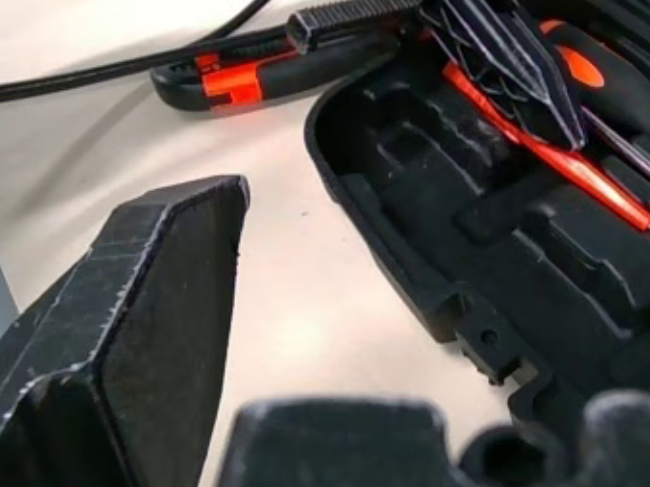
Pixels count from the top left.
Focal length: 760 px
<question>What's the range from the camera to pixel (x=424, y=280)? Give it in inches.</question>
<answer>about 9.3 in</answer>
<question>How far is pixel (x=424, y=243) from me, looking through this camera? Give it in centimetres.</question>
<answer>about 25.4 cm</answer>
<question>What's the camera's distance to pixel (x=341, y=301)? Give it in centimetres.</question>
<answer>about 26.1 cm</answer>
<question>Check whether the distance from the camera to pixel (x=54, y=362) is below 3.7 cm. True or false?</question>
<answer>false</answer>
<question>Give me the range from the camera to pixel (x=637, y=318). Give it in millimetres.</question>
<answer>about 220 mm</answer>
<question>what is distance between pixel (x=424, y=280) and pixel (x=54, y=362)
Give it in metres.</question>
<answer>about 0.181 m</answer>
